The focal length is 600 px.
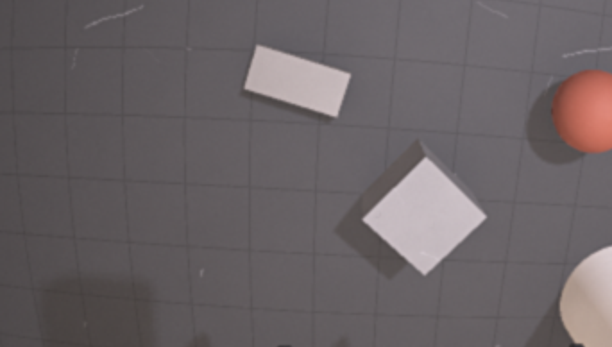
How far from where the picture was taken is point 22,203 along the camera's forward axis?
31.4cm

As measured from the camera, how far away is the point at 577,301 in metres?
0.279

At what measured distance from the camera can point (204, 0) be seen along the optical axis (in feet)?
0.912

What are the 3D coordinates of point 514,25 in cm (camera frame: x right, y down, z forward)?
(9.7, -7.2, 26.7)

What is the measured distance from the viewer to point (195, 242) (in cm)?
31.0

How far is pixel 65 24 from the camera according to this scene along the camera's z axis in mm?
287

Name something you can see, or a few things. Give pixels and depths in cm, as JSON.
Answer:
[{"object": "cube", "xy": [421, 208], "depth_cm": 25.4}, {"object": "ball", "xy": [593, 111], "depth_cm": 23.6}, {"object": "block", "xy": [297, 79], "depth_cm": 27.3}]

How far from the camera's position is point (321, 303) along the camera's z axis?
1.027ft

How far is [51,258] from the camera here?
1.054 feet

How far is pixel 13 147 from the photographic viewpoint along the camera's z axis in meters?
0.306
